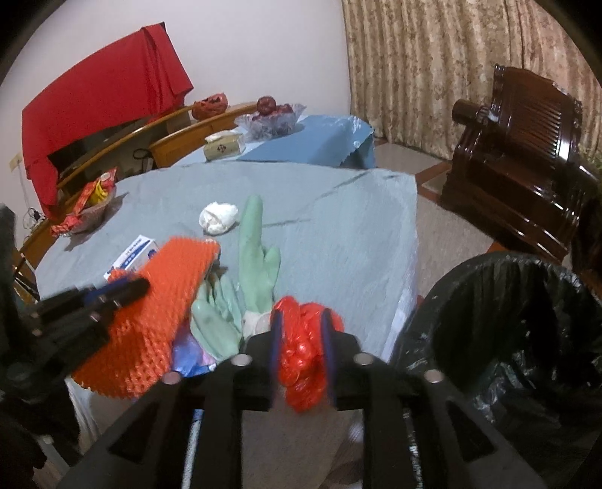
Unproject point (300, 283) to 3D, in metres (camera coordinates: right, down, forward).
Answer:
(-0.001, 0.028, 0.250)

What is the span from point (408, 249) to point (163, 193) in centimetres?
59.1

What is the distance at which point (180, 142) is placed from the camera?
1109 mm

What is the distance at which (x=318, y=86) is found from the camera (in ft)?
5.865

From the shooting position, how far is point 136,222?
1.458ft

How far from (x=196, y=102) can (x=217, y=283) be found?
1475mm

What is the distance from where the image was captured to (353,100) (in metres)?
2.055

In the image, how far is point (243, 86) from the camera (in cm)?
143.1

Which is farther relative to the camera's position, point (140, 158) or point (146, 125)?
point (140, 158)

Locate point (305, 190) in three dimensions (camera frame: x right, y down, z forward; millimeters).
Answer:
(7, -115, 392)

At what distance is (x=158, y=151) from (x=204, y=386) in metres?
1.428

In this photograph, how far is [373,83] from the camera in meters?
1.730

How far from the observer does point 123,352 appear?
0.131 m

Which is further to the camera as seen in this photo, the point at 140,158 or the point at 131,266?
the point at 140,158

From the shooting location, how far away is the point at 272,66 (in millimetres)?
1439

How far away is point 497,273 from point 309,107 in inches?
87.71

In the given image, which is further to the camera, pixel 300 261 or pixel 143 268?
pixel 300 261

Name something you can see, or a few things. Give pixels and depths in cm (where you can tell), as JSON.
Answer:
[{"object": "dark wooden armchair", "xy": [519, 158]}, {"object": "net", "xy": [150, 320]}, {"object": "black bag", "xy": [507, 338]}, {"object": "red bag", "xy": [301, 357], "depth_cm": 12.0}]
